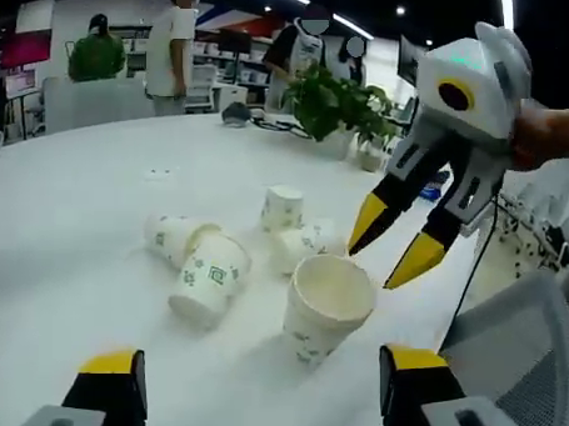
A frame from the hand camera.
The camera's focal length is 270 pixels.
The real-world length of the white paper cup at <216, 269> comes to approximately 9.9 centimeters.
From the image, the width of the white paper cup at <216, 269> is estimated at 5.9 centimeters.
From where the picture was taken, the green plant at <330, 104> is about 71.8 centimeters away.
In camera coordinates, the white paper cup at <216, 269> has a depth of 26.3 centimeters.
